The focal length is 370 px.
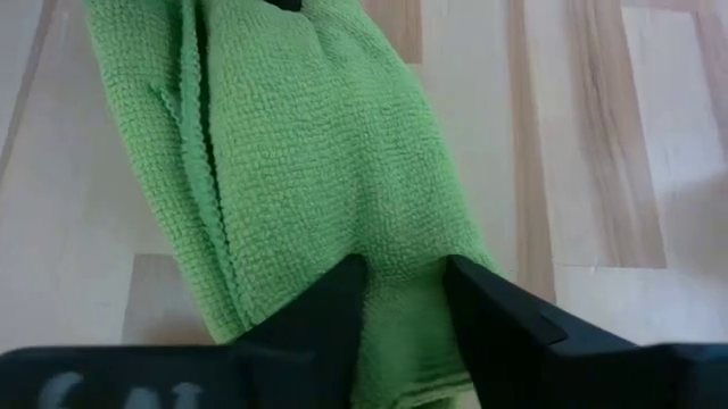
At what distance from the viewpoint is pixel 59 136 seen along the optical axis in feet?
0.350

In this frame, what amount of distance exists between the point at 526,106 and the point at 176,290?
0.407 ft

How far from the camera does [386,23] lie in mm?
128

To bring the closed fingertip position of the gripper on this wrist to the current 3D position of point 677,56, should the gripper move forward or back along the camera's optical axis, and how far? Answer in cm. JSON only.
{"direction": "forward", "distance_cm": 2.7}

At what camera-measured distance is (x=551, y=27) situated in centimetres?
13.3

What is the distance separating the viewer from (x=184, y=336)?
98 millimetres

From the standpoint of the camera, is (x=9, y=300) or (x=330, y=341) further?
(x=9, y=300)

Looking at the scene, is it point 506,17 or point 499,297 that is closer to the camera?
point 499,297

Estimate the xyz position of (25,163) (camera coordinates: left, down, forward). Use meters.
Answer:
(0.098, -0.013, 0.104)

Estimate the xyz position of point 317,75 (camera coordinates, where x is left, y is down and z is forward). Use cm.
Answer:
(1.4, -3.9, 10.8)

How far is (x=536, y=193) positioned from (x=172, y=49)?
122mm

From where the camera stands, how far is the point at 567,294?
4.51 inches

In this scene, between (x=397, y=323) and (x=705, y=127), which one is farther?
(x=705, y=127)

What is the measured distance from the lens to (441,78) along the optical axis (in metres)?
0.125

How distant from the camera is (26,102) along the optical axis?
4.23 inches

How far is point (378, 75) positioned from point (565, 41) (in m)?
0.075

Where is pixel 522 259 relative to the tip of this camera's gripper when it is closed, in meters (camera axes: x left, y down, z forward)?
(-0.039, -0.003, 0.006)

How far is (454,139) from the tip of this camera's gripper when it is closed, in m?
0.048

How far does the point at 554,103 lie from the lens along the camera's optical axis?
0.418 ft

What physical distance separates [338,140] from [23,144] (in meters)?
0.091

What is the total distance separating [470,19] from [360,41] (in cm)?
4.5

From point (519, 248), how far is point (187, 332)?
0.100 meters

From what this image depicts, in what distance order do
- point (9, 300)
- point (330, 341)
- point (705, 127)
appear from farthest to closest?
point (705, 127), point (9, 300), point (330, 341)

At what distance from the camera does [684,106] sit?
132 millimetres

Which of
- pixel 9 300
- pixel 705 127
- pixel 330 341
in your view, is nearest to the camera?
pixel 330 341

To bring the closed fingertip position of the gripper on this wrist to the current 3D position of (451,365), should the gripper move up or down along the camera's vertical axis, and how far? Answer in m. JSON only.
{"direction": "down", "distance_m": 0.023}

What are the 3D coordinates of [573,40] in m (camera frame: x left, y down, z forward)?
(-0.076, -0.062, 0.133)
